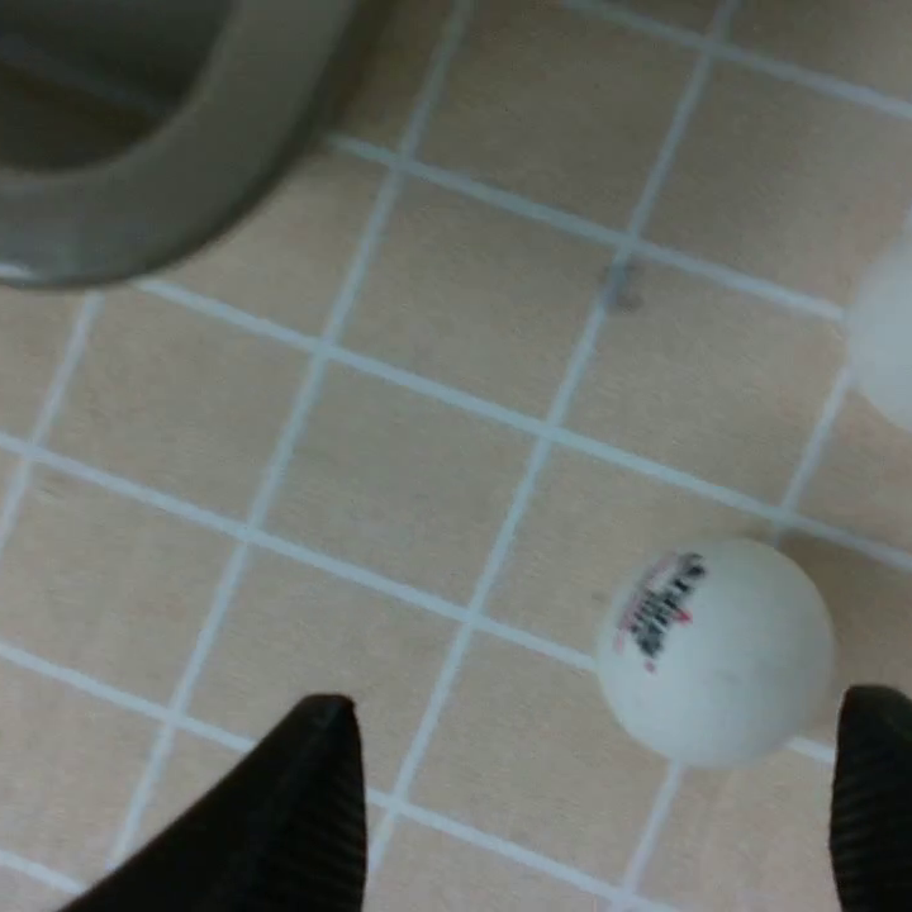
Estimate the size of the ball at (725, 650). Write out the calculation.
Actual span ≈ 3.9 cm
Edges: (603, 691), (827, 617)
Span in the image = √((827 − 603)² + (691 − 617)²) = 236 px
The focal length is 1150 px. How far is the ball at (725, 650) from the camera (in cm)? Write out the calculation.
Distance = focal length × actual span ÷ span in the image = 1150 × 3.9 ÷ 236 = 19.0 cm
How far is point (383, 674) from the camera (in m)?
0.225
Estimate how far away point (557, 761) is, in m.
0.222
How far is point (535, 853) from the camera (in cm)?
22.2
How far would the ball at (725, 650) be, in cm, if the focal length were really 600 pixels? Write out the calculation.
Distance = focal length × actual span ÷ span in the image = 600 × 3.9 ÷ 236 = 9.9 cm
